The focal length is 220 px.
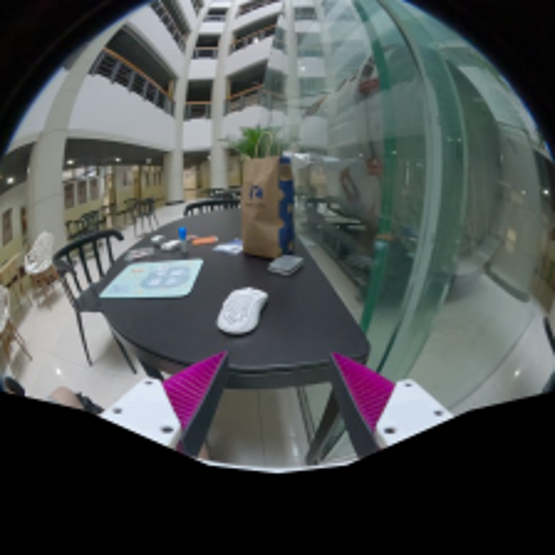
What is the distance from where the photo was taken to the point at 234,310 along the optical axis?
35.5 centimetres

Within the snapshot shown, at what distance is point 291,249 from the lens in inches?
26.43

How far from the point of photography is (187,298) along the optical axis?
0.422 meters

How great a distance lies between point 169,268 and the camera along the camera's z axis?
1.840 feet

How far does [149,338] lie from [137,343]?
2.5 centimetres

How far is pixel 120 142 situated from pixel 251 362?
21.867ft

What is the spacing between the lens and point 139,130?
169.98 inches

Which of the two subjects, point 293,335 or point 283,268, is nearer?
point 293,335

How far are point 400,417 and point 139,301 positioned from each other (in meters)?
0.490

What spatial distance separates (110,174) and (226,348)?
7.487 m

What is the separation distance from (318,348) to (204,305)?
228mm

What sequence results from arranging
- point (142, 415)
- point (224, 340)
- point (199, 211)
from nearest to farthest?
point (142, 415)
point (224, 340)
point (199, 211)

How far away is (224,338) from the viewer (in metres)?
0.321

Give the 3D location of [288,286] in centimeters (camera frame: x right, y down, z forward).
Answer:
(2.4, 2.1, 47.8)

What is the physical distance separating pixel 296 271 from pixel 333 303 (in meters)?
0.164

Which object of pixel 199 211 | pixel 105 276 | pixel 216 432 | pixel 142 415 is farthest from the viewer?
pixel 199 211

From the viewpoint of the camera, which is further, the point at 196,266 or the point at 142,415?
the point at 196,266

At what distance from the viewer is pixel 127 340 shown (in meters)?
0.298

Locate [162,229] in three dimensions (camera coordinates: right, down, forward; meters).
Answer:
(-0.630, -0.259, 1.044)

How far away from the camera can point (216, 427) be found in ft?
2.975

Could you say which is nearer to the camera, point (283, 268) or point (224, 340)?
point (224, 340)

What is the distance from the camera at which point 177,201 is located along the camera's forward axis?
7089 mm

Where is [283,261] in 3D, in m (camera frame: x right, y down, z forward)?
(0.015, -0.041, 0.575)
